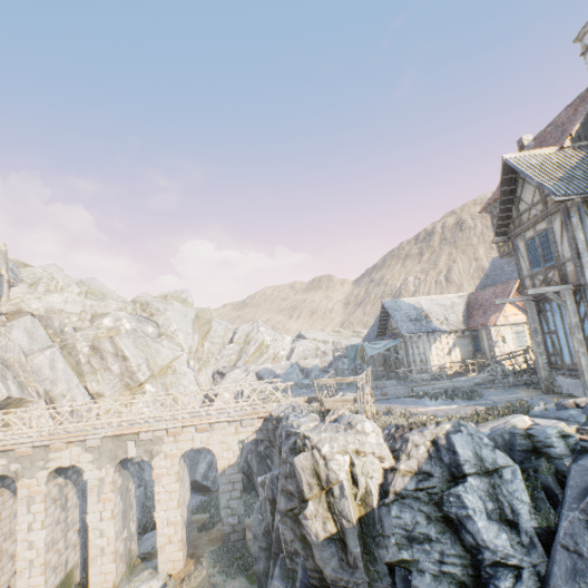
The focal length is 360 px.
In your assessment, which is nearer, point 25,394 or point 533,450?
point 533,450

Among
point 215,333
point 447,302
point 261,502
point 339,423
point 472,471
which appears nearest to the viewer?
point 472,471

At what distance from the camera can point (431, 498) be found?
8324mm

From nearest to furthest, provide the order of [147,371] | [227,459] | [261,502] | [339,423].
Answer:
[339,423] → [261,502] → [227,459] → [147,371]

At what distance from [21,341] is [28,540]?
1660cm

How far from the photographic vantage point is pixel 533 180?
13.9 metres

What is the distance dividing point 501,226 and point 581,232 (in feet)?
14.2

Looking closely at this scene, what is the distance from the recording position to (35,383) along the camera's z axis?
25.9 m

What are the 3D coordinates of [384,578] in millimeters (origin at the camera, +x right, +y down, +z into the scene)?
(2059, 6521, 8097)

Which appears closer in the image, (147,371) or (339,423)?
(339,423)

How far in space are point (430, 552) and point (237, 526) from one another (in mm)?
12251

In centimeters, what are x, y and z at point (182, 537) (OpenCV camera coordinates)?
(-532, 1156, 1642)

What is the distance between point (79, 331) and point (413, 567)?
33.9m

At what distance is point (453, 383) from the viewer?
2253 centimetres

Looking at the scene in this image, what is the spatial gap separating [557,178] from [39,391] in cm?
3336

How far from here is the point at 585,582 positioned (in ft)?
20.4

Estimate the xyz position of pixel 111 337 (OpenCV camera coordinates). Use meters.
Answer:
(-17.24, 4.24, 32.87)

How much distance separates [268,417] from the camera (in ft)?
59.3

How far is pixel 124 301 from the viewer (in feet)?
130

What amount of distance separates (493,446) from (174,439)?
45.8 ft

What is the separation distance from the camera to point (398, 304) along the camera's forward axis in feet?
96.8

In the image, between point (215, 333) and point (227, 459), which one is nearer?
point (227, 459)

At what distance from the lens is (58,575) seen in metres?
16.3
